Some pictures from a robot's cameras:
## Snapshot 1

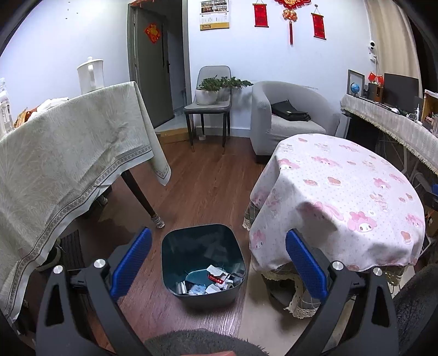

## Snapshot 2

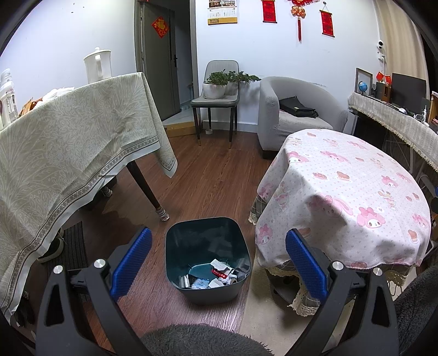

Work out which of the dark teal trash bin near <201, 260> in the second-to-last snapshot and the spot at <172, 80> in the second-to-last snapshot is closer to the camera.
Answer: the dark teal trash bin near <201, 260> in the second-to-last snapshot
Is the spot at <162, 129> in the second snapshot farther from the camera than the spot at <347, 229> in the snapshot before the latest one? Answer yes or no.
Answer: yes
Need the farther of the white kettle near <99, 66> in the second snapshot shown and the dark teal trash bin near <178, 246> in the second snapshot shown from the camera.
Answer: the dark teal trash bin
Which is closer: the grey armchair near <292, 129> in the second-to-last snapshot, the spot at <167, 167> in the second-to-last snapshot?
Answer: the spot at <167, 167> in the second-to-last snapshot
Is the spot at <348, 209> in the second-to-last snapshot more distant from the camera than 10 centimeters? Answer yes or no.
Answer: yes
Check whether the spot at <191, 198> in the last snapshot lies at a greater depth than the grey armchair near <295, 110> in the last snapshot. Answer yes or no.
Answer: no
